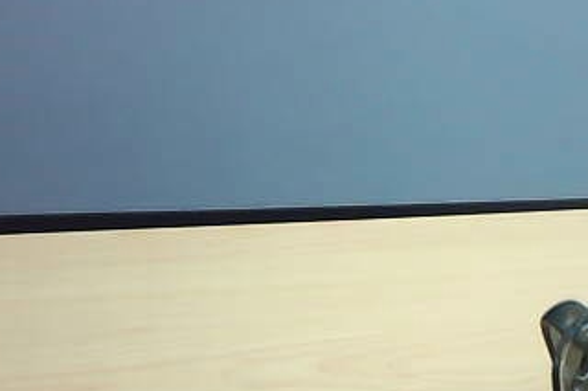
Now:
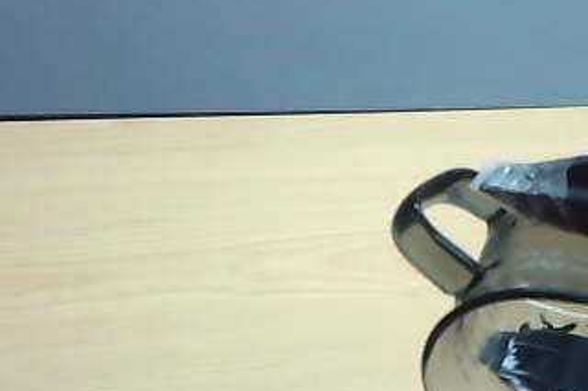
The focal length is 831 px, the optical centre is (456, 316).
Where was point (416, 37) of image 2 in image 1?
[406, 137]
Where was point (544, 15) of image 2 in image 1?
[529, 115]
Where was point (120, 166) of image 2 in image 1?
[118, 276]
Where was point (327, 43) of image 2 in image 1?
[320, 143]
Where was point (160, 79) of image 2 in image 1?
[157, 180]
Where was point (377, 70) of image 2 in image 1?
[368, 168]
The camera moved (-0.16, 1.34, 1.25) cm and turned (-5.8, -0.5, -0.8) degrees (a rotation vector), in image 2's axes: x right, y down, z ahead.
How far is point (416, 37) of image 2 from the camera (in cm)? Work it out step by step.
In image 1: (406, 137)
Lens distortion: small
With the camera's turn undone = (406, 137) rotated by (5.8, 0.5, 0.8) degrees = (415, 46)
Shift in y = 46 − 37 = 9 px, too small to triangulate
Estimated depth ≈ 199.0 cm
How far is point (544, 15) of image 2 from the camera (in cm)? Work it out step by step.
In image 1: (529, 115)
Lens distortion: small
With the camera's turn undone = (529, 115) rotated by (5.8, 0.5, 0.8) degrees = (542, 24)
Shift in y = 24 − 15 = 9 px, too small to triangulate
Estimated depth ≈ 204.4 cm
